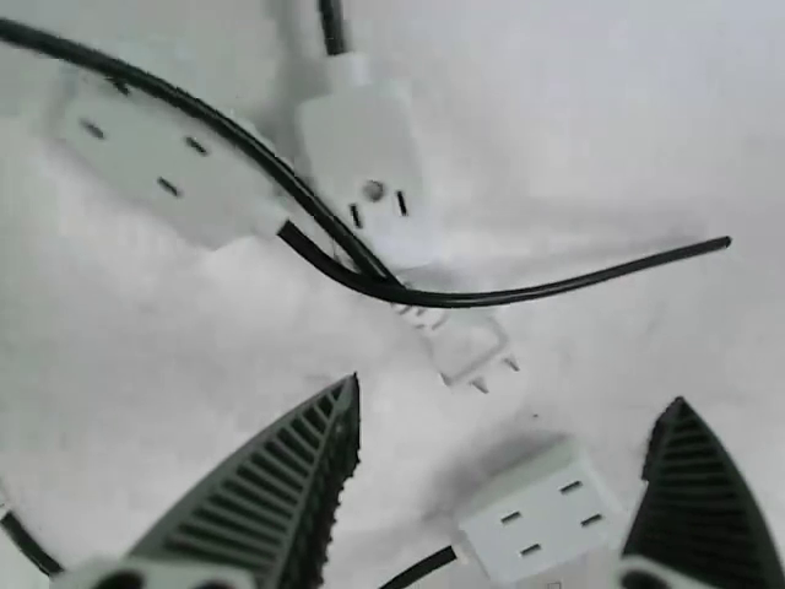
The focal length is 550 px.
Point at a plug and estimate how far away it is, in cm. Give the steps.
Position in the image: (548, 509)
Opposite edges: (474, 553), (603, 483)
Span in pixels = √((603 - 474)² + (553 - 483)²) = 147 px
Physical span ≈ 5.4 cm
Distance from the camera = focal length × physical span / span in pixels = 550 × 5.4 / 147 = 20.2 cm
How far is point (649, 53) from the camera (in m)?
0.149
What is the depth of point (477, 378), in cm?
18.6
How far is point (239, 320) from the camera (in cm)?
17.5
